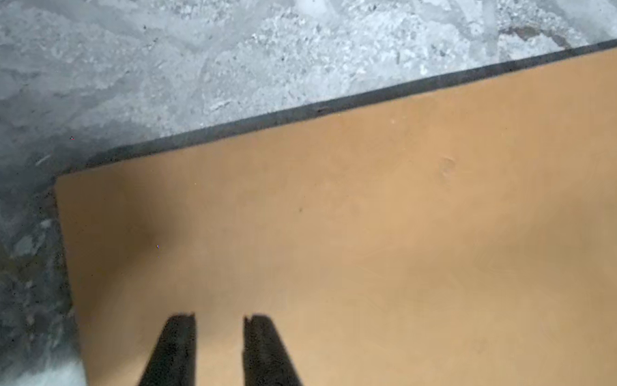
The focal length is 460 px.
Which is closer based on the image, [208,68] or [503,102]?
[208,68]

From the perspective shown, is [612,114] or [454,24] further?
[612,114]

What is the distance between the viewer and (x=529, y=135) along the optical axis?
182mm

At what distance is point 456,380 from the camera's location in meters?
0.173

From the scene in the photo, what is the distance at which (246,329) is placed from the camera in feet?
0.313

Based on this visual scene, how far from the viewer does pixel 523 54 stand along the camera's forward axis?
0.182 m

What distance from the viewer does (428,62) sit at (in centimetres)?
16.3

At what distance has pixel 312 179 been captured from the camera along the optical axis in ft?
0.472

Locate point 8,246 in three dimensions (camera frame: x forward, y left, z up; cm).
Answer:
(10.8, 7.5, -1.3)

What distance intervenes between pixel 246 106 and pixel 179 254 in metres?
0.044

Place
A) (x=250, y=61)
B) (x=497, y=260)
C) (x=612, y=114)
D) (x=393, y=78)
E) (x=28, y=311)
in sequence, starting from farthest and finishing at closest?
1. (x=612, y=114)
2. (x=497, y=260)
3. (x=393, y=78)
4. (x=250, y=61)
5. (x=28, y=311)

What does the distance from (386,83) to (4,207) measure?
0.119 metres

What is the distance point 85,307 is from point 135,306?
1.3cm

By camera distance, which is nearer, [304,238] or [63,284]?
[63,284]

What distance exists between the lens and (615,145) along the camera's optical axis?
0.659 feet

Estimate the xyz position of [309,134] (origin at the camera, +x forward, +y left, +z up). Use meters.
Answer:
(0.142, 0.000, 0.017)

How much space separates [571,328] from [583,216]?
0.037 metres

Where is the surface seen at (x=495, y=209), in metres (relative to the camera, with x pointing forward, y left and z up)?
(0.177, -0.062, -0.003)

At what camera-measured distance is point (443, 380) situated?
170mm

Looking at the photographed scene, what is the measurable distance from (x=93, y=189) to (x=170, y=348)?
0.049m

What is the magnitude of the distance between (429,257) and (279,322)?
55mm

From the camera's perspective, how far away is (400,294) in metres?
0.161

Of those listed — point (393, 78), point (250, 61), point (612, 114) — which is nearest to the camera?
point (250, 61)
